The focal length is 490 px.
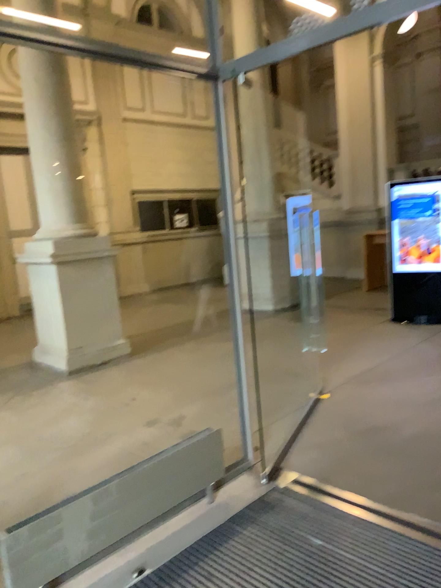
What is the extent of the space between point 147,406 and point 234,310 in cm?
170

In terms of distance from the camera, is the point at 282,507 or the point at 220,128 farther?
the point at 220,128

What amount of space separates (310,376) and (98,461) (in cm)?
212

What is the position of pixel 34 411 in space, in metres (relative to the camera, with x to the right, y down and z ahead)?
(-1.64, 1.04, 4.28)

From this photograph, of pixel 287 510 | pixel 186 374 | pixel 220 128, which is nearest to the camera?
pixel 287 510

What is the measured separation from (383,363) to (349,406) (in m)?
1.09

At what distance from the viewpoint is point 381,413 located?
3.61 meters

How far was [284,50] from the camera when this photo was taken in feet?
7.82

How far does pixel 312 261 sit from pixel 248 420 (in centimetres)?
141

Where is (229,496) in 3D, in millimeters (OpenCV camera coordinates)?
(46, 1127, 2703)

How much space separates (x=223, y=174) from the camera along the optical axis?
9.17ft

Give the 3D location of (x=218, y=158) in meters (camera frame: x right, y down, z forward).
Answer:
(-0.02, -0.76, 2.79)

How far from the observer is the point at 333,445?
3186mm

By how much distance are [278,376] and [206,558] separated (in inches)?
98.9

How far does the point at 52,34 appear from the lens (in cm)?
203

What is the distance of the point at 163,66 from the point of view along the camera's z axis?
2.45m

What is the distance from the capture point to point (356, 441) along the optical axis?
10.6ft

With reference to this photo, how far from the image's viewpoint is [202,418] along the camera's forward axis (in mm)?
3826

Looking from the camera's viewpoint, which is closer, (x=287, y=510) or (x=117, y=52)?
(x=117, y=52)

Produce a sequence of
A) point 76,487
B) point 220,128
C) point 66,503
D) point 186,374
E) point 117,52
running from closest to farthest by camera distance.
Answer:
point 66,503, point 117,52, point 220,128, point 76,487, point 186,374

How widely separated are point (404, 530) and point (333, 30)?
2.34 meters

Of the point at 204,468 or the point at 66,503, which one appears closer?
the point at 66,503

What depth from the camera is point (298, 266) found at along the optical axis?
13.0ft
